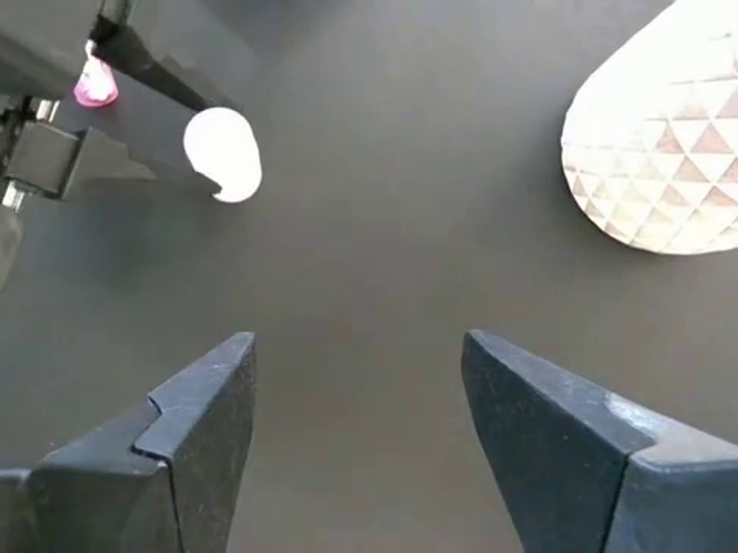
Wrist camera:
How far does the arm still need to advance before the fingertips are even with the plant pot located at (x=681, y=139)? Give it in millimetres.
roughly 129mm

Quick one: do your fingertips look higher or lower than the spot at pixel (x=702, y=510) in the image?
higher

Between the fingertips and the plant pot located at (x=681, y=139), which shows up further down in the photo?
the fingertips

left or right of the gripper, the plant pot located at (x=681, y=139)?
right

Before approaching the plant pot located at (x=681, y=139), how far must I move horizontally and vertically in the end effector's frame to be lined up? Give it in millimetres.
right by 145mm; up by 36mm

